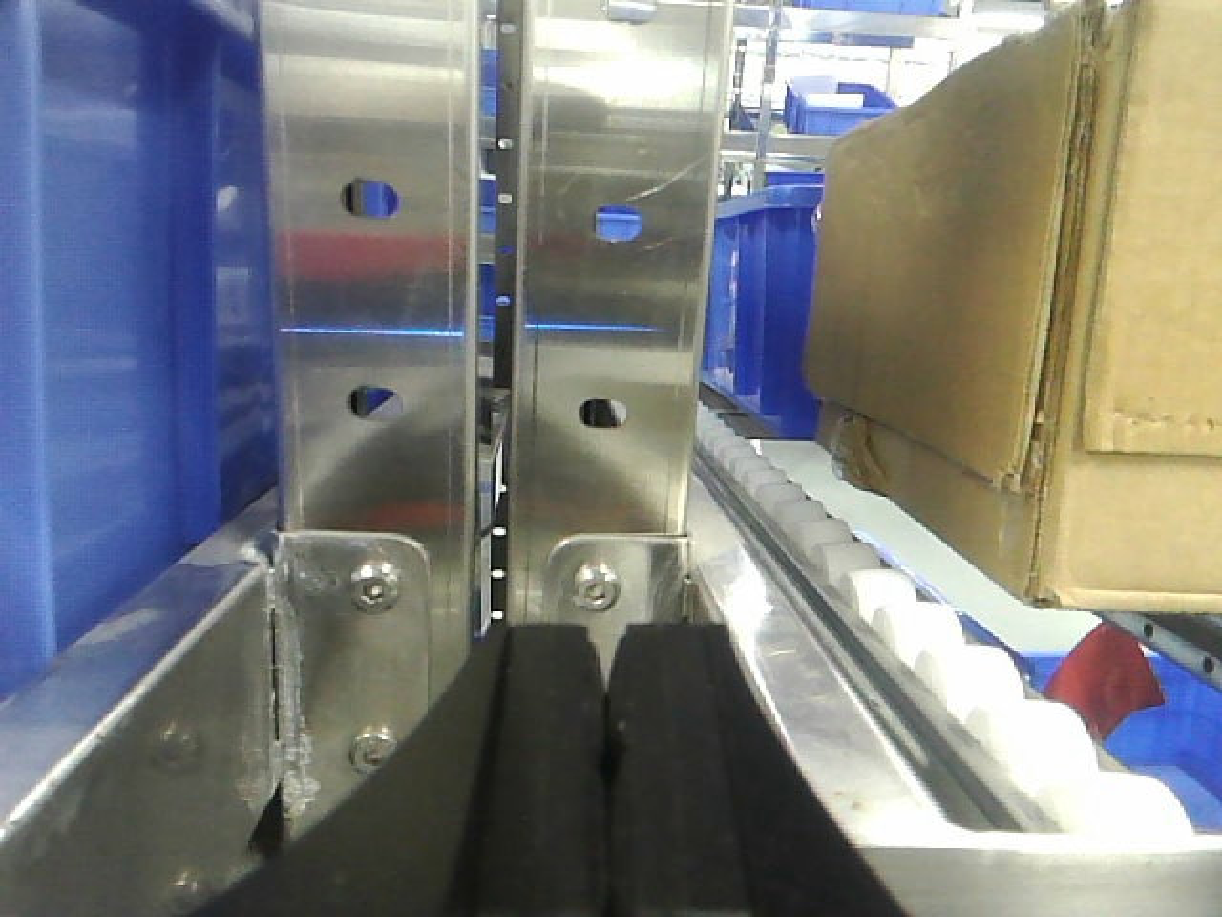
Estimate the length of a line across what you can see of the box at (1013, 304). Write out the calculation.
True size ≈ 18.8 cm
Opposite edges: (1013, 41), (1013, 591)
Size in the image = 591 - 41 = 550 px
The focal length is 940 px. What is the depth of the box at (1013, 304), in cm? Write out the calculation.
Distance from the camera = focal length · true size / size in the image = 940 · 18.8 / 550 = 32.1 cm
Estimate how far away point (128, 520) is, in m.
0.250
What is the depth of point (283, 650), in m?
0.254
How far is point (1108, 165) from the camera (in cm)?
28.4
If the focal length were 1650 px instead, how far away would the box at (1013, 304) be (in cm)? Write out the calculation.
Distance from the camera = focal length · true size / size in the image = 1650 · 18.8 / 550 = 56.4 cm
